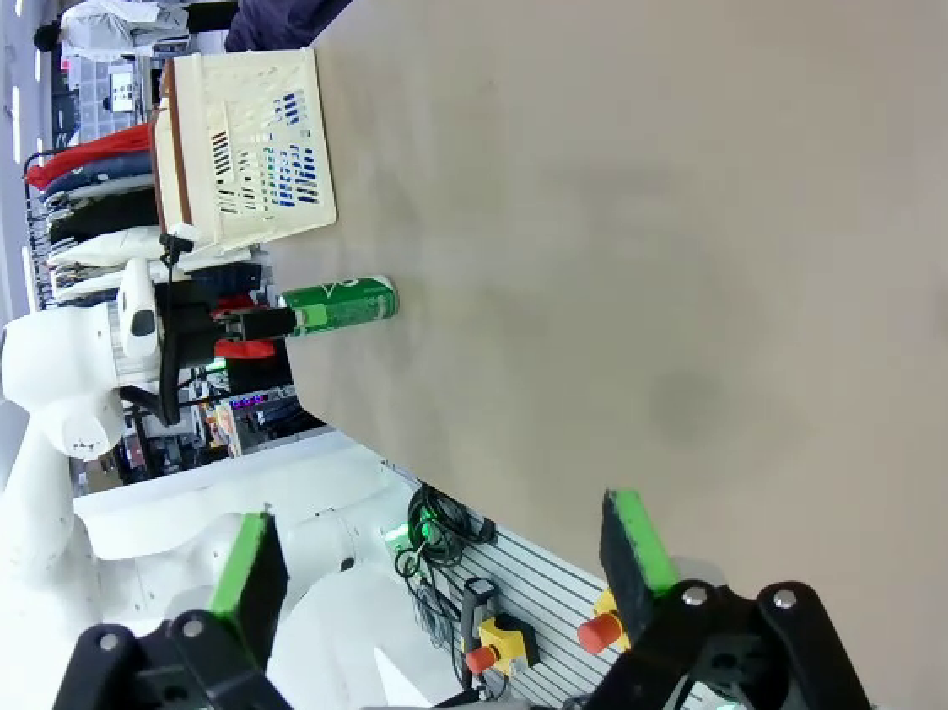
[request] Could you estimate how far the basket is from the camera? Roughly is fine.
[reply] 73 cm.
[request] Does the green can fit in 2 cm of space side to side? True or false?
[reply] False.
[request] Checking: how far is the green can from my camera right now? Roughly is fine.
[reply] 64 cm.
